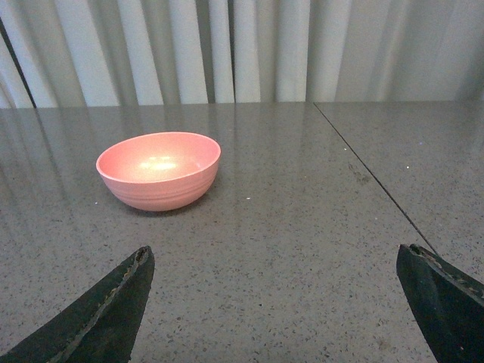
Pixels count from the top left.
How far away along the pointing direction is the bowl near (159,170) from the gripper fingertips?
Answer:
approx. 28.0 centimetres
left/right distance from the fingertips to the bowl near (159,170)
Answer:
11.8 centimetres to the left
